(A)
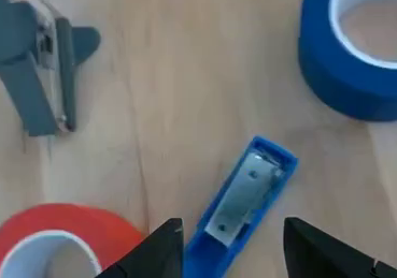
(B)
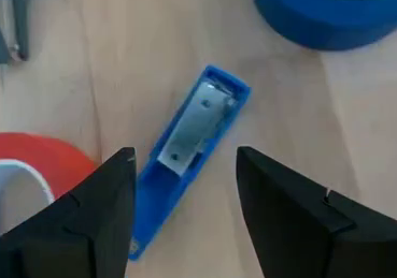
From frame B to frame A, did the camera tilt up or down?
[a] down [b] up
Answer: b
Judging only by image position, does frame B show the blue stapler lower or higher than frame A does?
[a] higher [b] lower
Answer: a
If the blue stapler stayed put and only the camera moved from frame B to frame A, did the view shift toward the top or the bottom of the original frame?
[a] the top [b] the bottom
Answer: a
